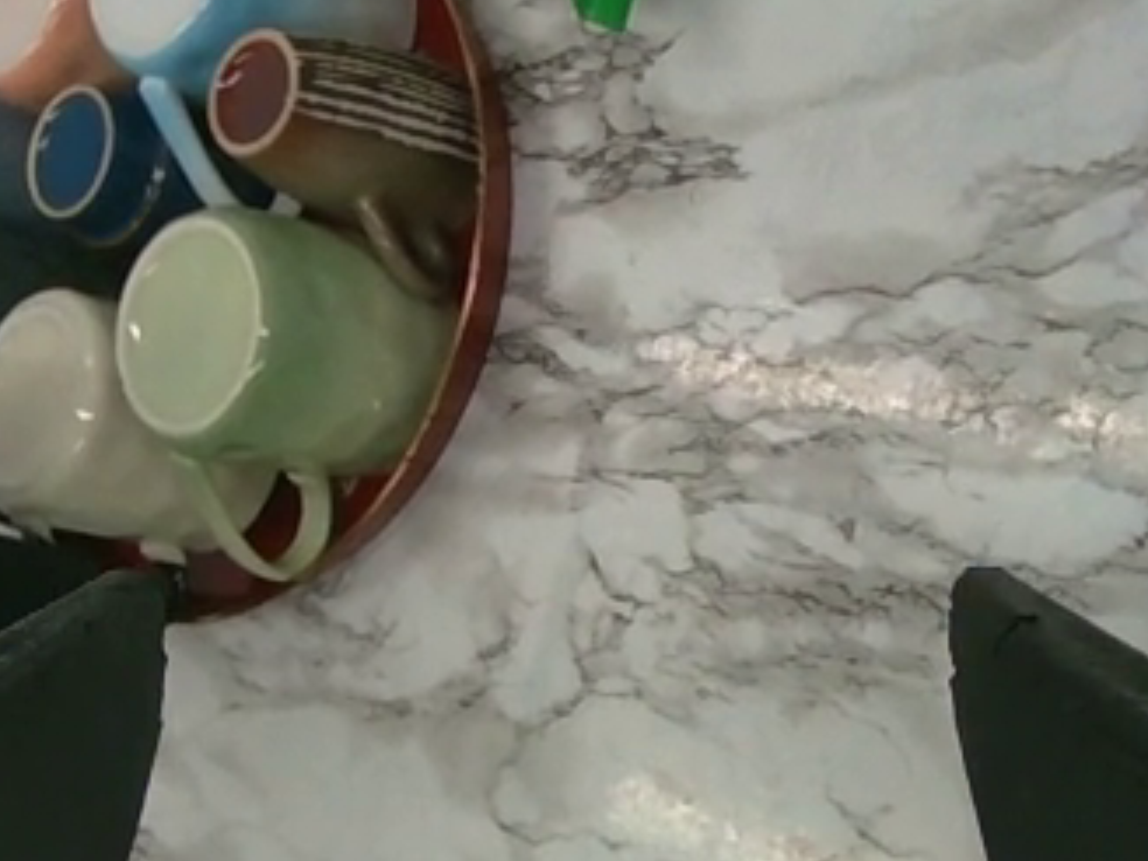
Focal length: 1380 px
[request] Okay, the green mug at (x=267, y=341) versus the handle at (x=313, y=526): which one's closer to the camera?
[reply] the green mug
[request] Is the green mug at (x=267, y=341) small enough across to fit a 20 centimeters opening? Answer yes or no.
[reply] yes
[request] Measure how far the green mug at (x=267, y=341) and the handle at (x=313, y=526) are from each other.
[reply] 10.4 centimeters
